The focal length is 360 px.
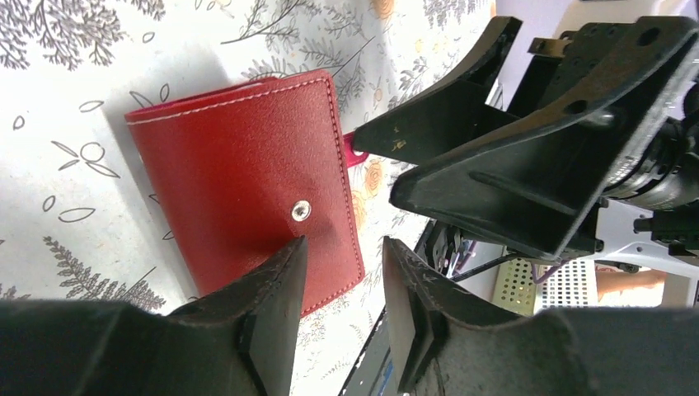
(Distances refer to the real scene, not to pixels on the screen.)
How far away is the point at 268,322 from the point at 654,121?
0.511 feet

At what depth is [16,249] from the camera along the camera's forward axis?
0.337 ft

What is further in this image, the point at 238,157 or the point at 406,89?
the point at 406,89

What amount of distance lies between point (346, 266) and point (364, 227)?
4.21 inches

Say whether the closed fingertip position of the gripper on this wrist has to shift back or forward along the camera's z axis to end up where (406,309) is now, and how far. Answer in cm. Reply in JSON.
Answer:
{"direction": "back", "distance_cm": 6.2}

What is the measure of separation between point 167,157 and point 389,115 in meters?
0.132

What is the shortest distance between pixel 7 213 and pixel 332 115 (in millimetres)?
107

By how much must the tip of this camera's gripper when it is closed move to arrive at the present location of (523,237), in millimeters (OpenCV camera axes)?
(80, -3, 10)

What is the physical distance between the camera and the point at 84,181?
115mm

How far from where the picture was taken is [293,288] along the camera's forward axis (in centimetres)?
11.0

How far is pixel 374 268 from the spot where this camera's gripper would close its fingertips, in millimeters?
154

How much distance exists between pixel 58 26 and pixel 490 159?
0.155 m

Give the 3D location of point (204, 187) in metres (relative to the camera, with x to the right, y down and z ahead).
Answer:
(-0.052, -0.005, 0.124)

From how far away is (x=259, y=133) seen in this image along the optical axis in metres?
0.126

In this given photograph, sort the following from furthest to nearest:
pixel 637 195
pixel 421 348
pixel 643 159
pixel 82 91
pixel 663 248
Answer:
pixel 663 248 → pixel 637 195 → pixel 643 159 → pixel 82 91 → pixel 421 348

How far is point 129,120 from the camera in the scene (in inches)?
4.45

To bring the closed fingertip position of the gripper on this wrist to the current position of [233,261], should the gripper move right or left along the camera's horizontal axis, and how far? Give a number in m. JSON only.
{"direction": "left", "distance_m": 0.044}

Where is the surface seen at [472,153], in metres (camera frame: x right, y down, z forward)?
(0.049, -0.020, 0.143)

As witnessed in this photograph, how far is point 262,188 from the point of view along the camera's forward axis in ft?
0.439

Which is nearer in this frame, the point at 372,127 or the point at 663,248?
the point at 372,127

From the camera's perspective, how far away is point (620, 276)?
4.227ft

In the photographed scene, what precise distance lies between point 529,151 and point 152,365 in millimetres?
150

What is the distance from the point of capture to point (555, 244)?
0.511 feet

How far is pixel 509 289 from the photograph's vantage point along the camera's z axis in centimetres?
76.8

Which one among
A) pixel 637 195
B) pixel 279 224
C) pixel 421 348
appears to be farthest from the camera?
pixel 637 195

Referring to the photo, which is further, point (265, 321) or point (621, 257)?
point (621, 257)

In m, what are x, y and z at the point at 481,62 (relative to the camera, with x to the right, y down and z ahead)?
(0.078, -0.083, 0.210)
